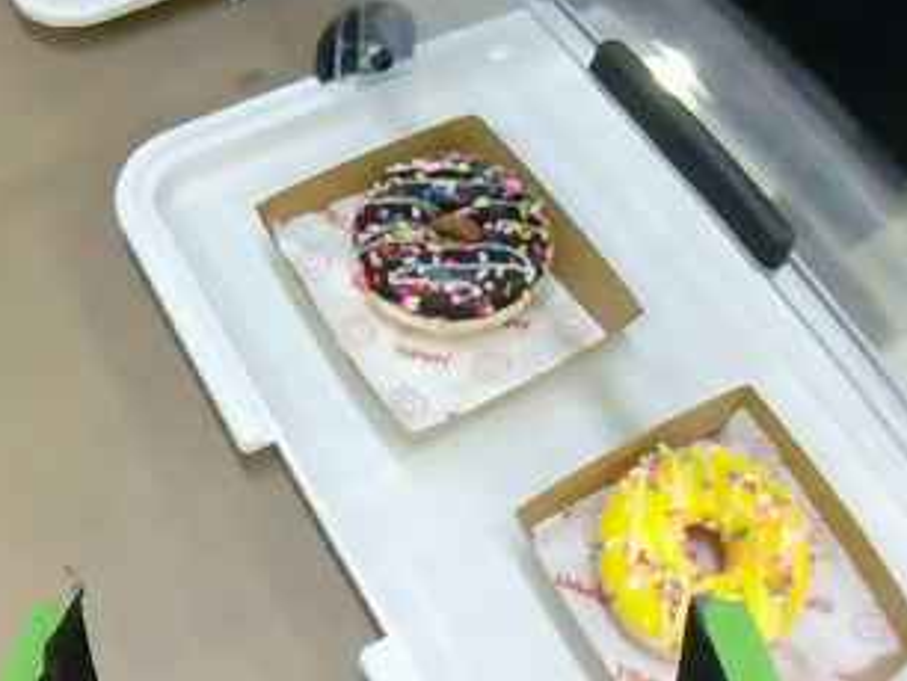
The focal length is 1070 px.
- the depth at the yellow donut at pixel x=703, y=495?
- about 42.8cm
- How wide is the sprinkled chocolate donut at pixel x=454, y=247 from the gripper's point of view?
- about 9.1cm
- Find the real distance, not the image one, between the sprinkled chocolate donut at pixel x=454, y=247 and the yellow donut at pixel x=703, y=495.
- about 15.8cm
